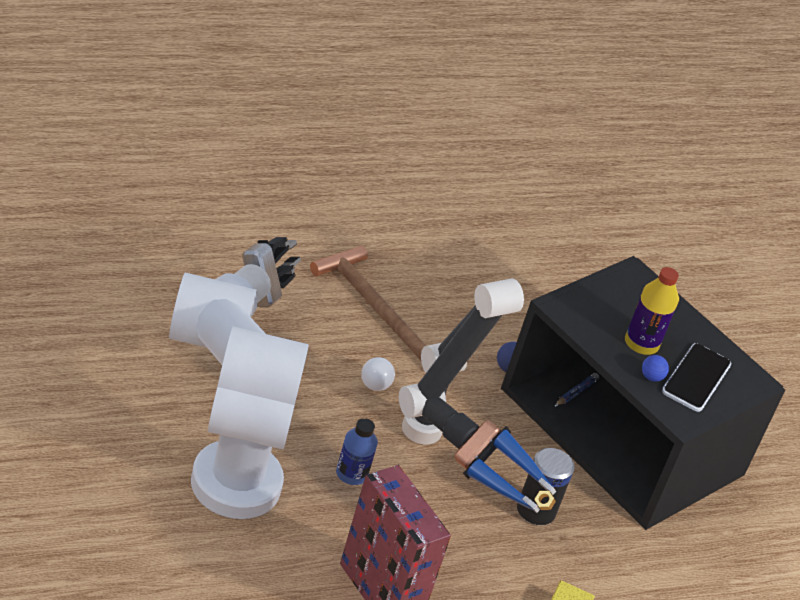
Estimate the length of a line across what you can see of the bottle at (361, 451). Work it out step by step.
True size ~ 5.1 cm
Opposite edges: (342, 446), (373, 455)
Apparent size = sqrt((373 - 342)**2 + (455 - 446)**2) = 32 px
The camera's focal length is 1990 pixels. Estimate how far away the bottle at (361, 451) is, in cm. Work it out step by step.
Distance from the camera = focal length * true size / apparent size = 1990 * 5.1 / 32 = 317.2 cm
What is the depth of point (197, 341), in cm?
318.2
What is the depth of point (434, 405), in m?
3.116
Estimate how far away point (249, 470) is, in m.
3.072
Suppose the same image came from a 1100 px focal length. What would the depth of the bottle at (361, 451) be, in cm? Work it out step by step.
Distance from the camera = focal length * true size / apparent size = 1100 * 5.1 / 32 = 175.3 cm
